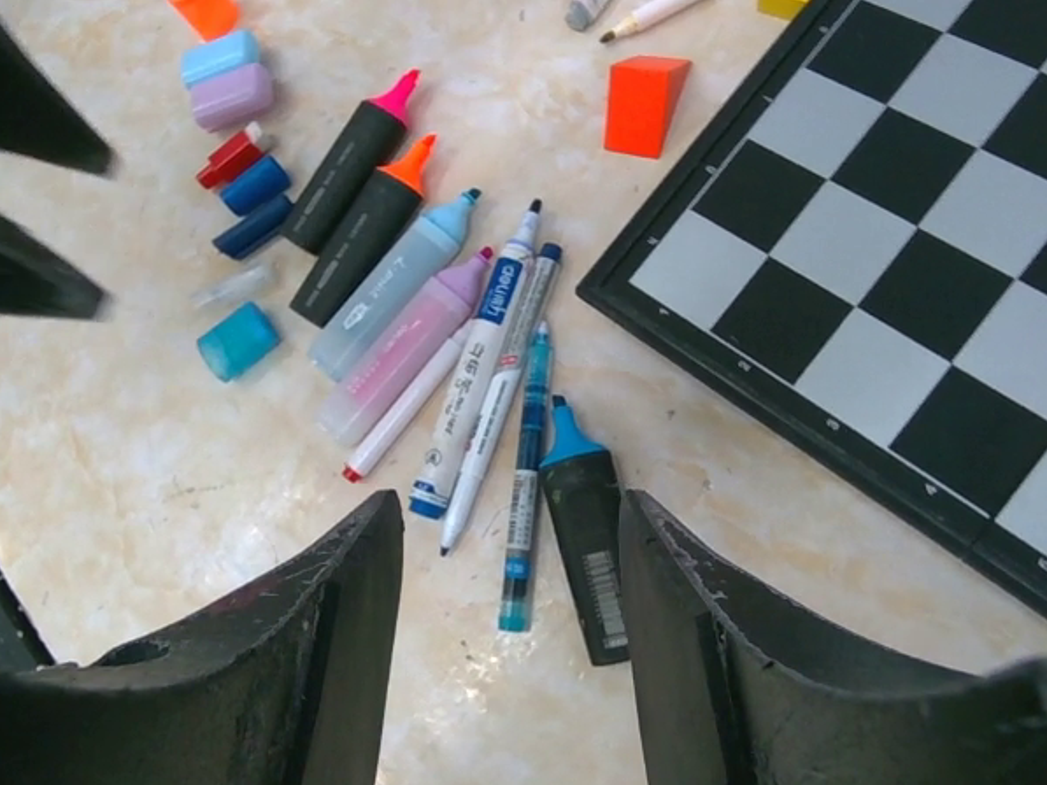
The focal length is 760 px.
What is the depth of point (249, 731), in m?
0.063
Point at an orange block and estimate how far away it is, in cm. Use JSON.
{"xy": [648, 76], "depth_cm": 30.4}
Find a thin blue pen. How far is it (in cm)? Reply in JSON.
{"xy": [512, 622], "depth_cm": 27.6}
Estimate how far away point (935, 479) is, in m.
0.239
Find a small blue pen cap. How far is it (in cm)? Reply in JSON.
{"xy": [239, 339], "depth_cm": 33.7}
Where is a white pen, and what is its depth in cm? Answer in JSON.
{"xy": [549, 260], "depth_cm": 30.9}
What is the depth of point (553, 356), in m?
0.304
